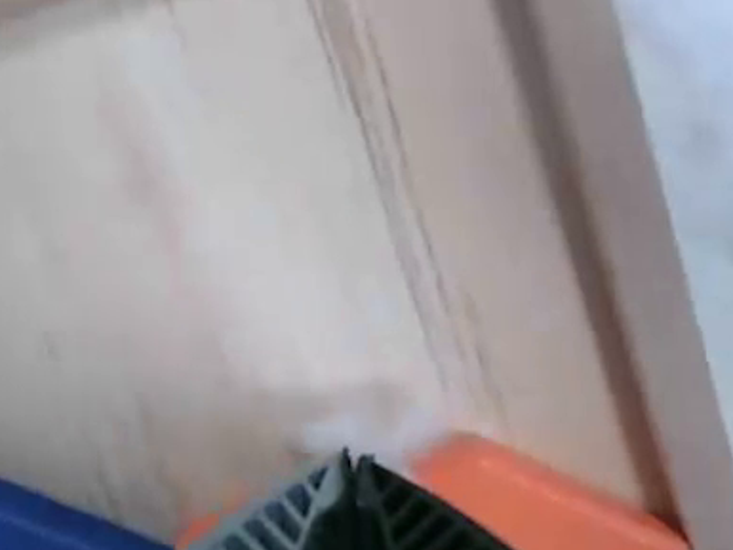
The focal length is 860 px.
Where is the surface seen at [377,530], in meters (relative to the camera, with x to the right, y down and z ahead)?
(0.001, 0.032, 0.108)

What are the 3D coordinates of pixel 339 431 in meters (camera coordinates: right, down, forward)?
(-0.004, 0.022, 0.118)

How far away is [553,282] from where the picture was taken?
0.367 ft

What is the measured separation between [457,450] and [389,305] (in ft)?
0.073

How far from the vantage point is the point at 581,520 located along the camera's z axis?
116 millimetres

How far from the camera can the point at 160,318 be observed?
0.115 m

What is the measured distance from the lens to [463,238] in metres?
0.111

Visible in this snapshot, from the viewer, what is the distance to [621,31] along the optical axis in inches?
4.12

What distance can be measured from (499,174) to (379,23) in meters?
0.023

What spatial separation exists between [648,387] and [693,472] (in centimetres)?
1.4

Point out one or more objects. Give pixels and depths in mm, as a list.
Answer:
- square wooden tray (612, 217): 106 mm

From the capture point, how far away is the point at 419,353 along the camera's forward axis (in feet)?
0.378

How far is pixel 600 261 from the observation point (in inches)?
4.34

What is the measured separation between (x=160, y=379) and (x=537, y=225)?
5.4 cm

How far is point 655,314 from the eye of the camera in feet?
0.357
